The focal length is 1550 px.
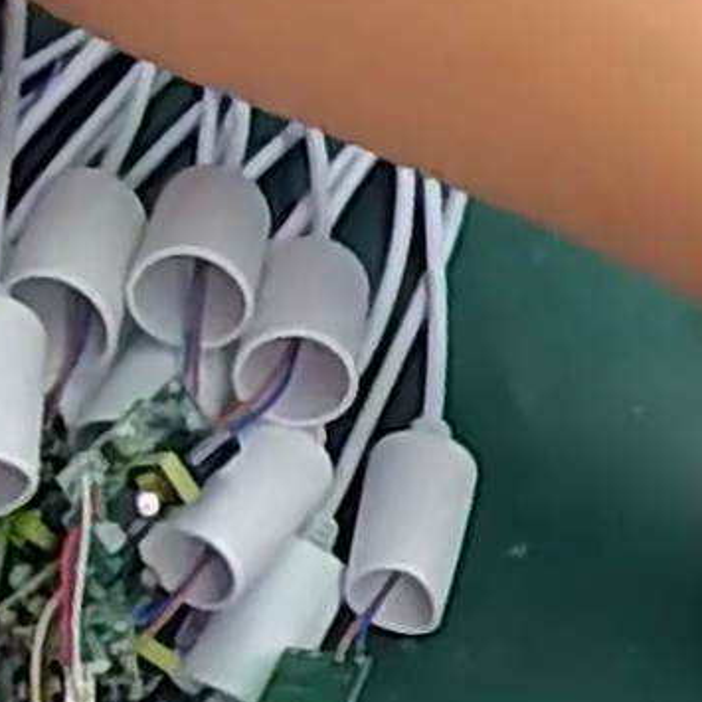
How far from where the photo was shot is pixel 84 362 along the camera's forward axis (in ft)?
1.185

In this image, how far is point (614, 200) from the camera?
33.1 cm

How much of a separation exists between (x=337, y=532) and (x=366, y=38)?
12.2 cm

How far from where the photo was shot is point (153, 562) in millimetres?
355

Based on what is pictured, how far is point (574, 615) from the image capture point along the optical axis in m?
0.386

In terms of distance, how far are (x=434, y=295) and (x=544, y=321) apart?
3.2cm

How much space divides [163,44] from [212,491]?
0.328 ft

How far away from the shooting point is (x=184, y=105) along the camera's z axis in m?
0.478

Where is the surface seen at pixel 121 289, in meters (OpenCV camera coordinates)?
(-0.052, -0.014, 0.356)

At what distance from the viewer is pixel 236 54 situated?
0.351 metres

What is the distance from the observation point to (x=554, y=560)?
1.293 feet

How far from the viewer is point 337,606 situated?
0.374 m

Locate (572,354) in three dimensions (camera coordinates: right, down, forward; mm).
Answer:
(61, 1, 427)

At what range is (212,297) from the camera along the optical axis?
0.361 m

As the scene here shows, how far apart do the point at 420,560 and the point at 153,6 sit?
0.138 m

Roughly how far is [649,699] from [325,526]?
0.297 ft

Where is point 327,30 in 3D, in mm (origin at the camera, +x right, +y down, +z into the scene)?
(-5, -67, 337)

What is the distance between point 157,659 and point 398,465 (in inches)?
2.97
